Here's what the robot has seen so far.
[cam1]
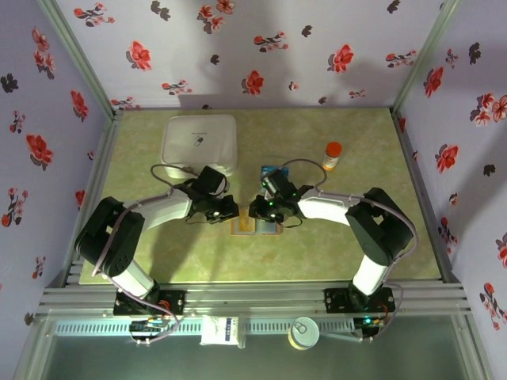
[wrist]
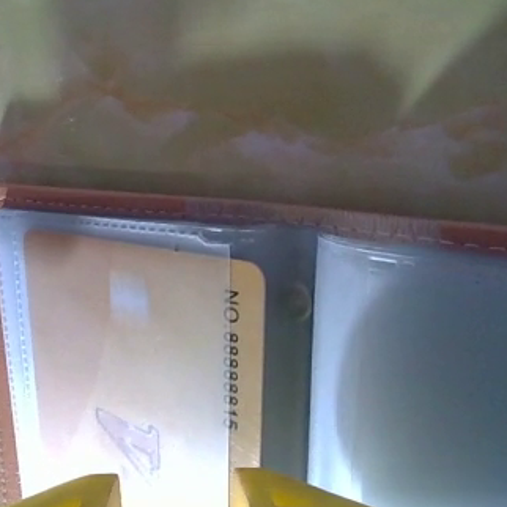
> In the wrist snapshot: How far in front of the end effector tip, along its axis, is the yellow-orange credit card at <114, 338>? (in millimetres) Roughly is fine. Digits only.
32
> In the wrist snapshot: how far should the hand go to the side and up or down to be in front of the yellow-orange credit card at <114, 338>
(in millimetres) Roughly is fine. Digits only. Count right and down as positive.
-12, -9
